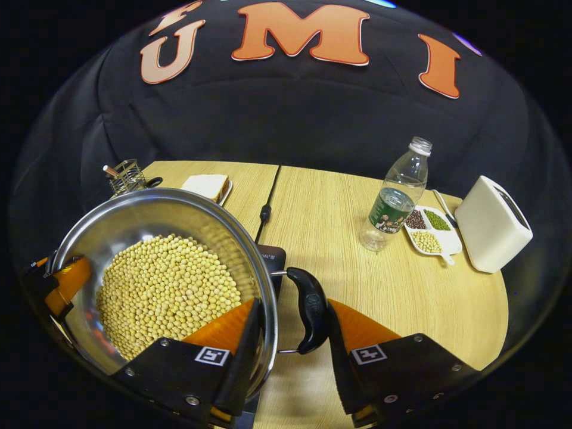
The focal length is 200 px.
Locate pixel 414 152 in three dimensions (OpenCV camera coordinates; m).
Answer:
(0.172, -0.095, 0.202)

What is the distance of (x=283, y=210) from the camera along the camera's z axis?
0.402m

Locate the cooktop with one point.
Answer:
(270,260)

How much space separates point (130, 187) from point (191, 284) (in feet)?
1.284

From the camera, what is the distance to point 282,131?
50.1cm

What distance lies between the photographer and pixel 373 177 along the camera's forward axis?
0.597 meters

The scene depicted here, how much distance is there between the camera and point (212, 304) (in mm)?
163

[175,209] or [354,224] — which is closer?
[175,209]

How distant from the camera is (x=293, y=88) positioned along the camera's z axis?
0.401m

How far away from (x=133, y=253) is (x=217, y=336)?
193 millimetres

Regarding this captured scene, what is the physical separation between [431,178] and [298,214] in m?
0.564

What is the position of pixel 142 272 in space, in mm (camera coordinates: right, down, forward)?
(-172, 77, 169)

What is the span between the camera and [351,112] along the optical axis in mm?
450

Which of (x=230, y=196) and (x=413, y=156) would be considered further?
(x=230, y=196)

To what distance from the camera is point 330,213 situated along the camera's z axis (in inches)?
16.03

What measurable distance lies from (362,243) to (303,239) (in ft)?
0.372

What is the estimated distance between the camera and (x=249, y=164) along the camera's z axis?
562 mm

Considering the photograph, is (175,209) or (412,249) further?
(412,249)
